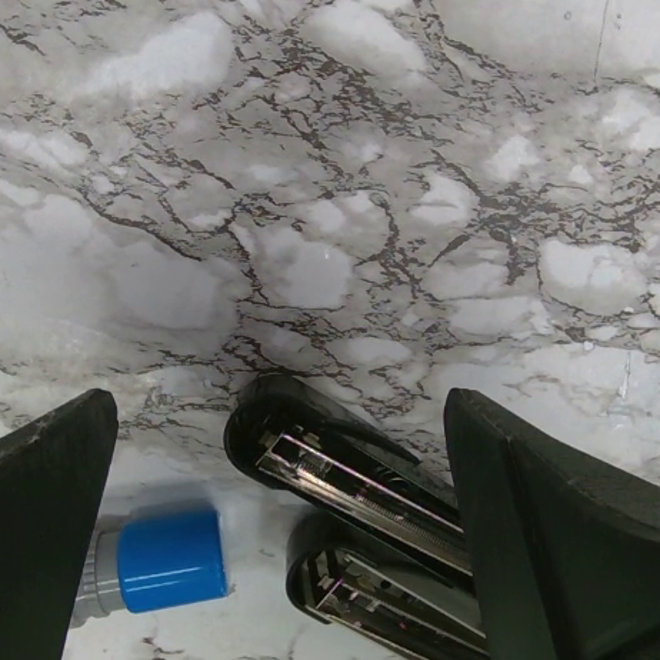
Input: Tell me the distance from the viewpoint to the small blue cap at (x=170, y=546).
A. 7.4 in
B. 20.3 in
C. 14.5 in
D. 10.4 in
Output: A.
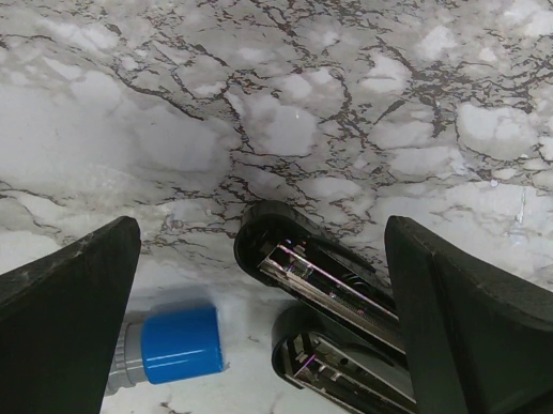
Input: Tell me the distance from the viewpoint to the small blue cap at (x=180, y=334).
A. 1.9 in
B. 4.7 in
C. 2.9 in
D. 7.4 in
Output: D.
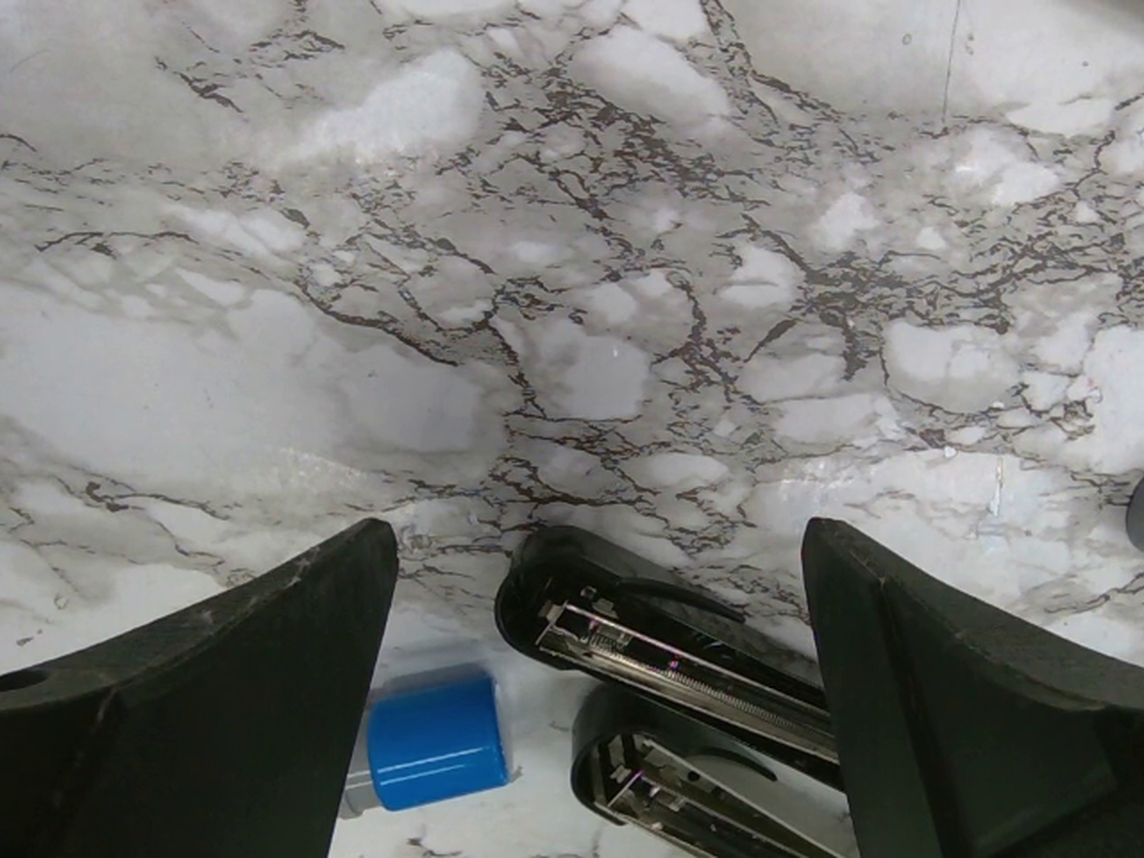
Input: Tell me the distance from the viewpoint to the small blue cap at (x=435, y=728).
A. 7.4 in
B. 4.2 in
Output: A.
